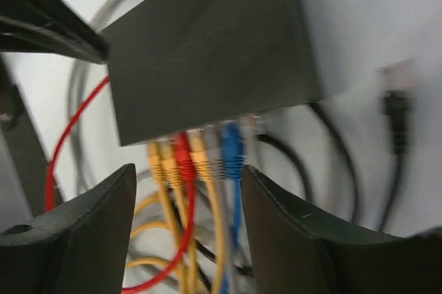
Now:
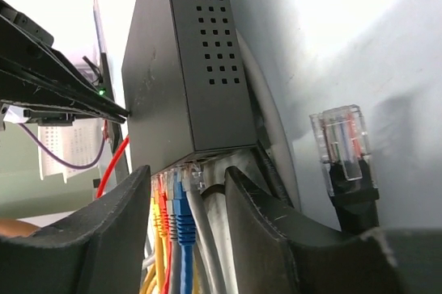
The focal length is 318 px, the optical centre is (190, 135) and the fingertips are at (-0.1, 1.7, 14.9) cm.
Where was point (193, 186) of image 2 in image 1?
[254, 131]
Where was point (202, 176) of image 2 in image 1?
[266, 122]
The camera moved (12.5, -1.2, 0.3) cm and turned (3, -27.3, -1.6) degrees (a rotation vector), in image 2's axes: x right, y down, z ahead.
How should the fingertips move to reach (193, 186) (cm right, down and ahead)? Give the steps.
Match in image 1: (254, 131)
Lens distortion: small
Without the rotation = (254, 131) rotated by (-3, 27.3, 1.6) degrees = (445, 154)
Shift in x = 445 - 193 = 252 px
Pixels from centre = 445 - 190 = 255 px
Depth = (focal length * move right - pixels from centre * move ahead) / shift = (318 * 12.5 - 255 * 0.3) / 252 = (3975 - 76.5) / 252 = 3898.5 / 252 = 15.5 cm
Right of the camera = (x - centre x) * depth / focal length = (193 - 190) * 15.5 / 318 = 0.1 cm
Down from the camera = (y - centre y) * depth / focal length = (186 - 135) * 15.5 / 318 = 2.5 cm
Offset = (right, down, depth) - fingertips = (0.1, 2.5, 15.5) - (-0.1, 1.7, 14.9) = (0.2, 0.8, 0.6) cm
Would the fingertips close on that exact spot? yes
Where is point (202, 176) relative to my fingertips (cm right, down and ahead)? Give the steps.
Match in image 1: (266, 122)
Lens distortion: small
Without the rotation = (266, 122) rotated by (-3, 27.3, 1.6) degrees = (464, 143)
Shift in x = 464 - 202 = 262 px
Pixels from centre = 464 - 190 = 274 px
Depth = (focal length * move right - pixels from centre * move ahead) / shift = (318 * 12.5 - 274 * 0.3) / 262 = (3975 - 82.2) / 262 = 3892.8 / 262 = 14.9 cm
Right of the camera = (x - centre x) * depth / focal length = (202 - 190) * 14.9 / 318 = 0.6 cm
Down from the camera = (y - centre y) * depth / focal length = (176 - 135) * 14.9 / 318 = 1.9 cm
Offset = (right, down, depth) - fingertips = (0.6, 1.9, 14.9) - (-0.1, 1.7, 14.9) = (0.7, 0.2, 0.0) cm
Would the fingertips close on that exact spot? yes
